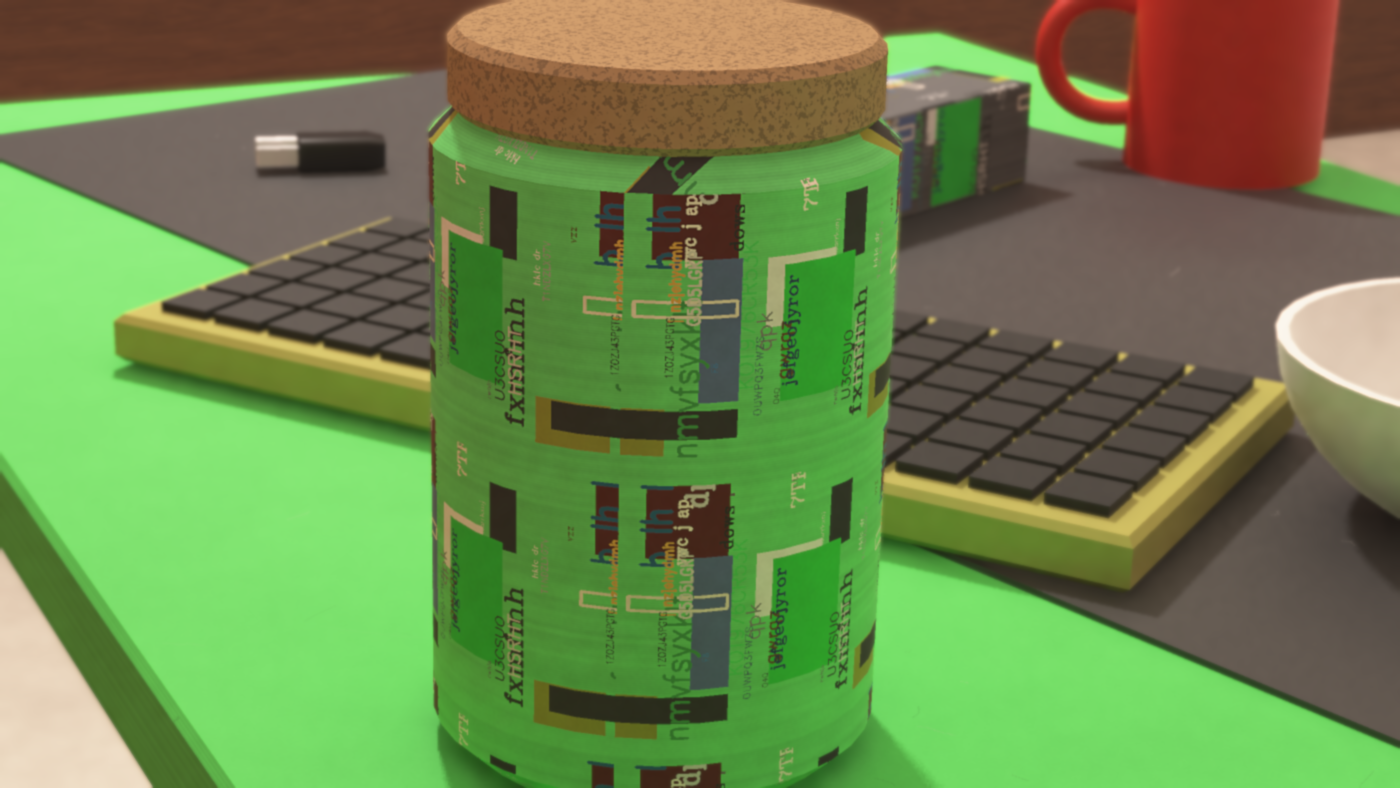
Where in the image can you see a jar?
(659,387)

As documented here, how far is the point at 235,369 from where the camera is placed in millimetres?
662

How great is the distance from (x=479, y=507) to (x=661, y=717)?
0.051 m

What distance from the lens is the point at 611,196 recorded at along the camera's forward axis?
0.408 metres

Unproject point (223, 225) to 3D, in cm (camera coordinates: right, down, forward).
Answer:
(-16.2, -5.7, 82.2)

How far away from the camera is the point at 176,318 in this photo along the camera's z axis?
2.222 feet

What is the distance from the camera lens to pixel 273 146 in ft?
2.918

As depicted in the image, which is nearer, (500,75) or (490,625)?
(500,75)

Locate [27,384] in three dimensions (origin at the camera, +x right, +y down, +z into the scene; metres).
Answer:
(-0.186, -0.003, 0.669)

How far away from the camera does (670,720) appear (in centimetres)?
43.9

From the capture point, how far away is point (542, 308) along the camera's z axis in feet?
1.373

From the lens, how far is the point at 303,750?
0.471 m

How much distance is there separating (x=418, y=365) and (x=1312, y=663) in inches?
9.82

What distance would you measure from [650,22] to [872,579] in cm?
11.3

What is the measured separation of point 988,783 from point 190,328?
0.297 meters

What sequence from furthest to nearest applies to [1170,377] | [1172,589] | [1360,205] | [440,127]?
[1360,205], [1170,377], [1172,589], [440,127]

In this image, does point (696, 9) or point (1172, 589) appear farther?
point (1172, 589)

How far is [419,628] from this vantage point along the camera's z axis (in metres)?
0.526
